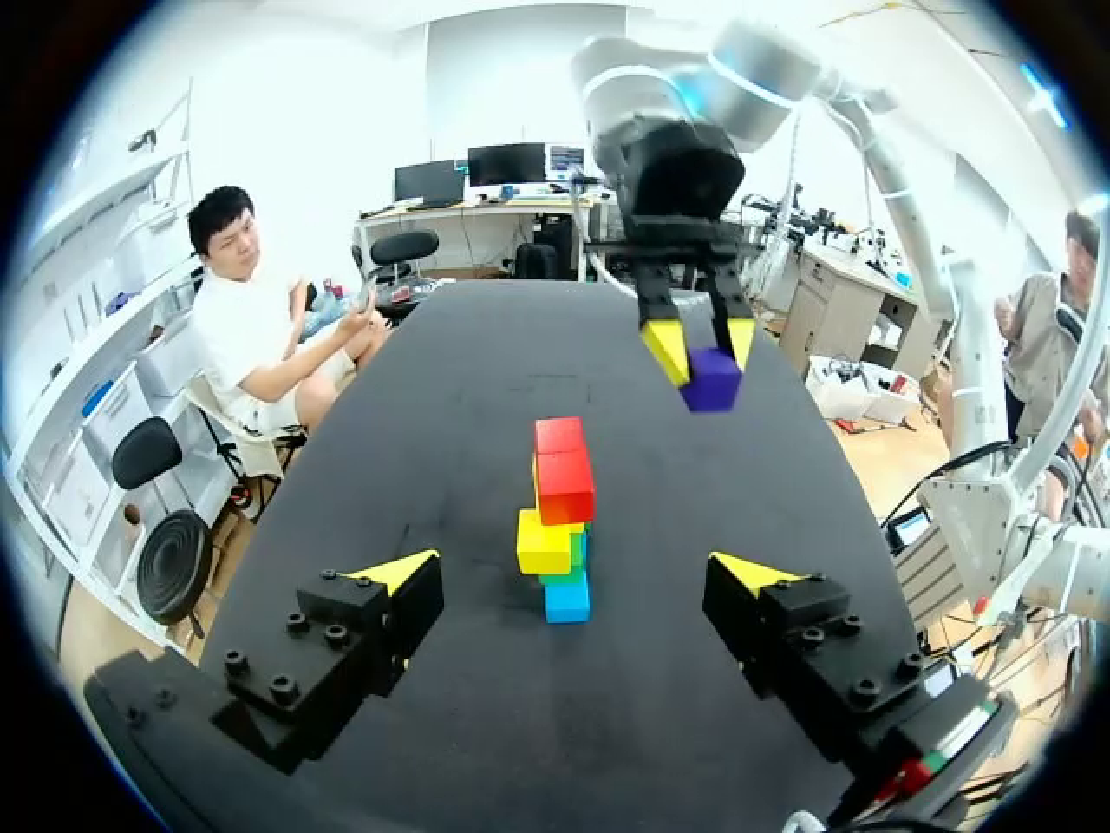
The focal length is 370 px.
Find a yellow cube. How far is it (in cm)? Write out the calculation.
Location: (541, 545)
Endpoints: (518, 540), (571, 545)
Apparent size = sqrt((571 - 518)^2 + (545 - 540)^2) = 53 px
Physical size ≈ 3.1 cm
Distance from the camera = focal length * physical size / apparent size = 370 * 3.1 / 53 = 21.6 cm
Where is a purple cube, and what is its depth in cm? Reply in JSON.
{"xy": [711, 389], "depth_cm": 21.1}
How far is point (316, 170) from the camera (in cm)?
150.1
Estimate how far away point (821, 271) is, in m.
1.518
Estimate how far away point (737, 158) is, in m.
0.157
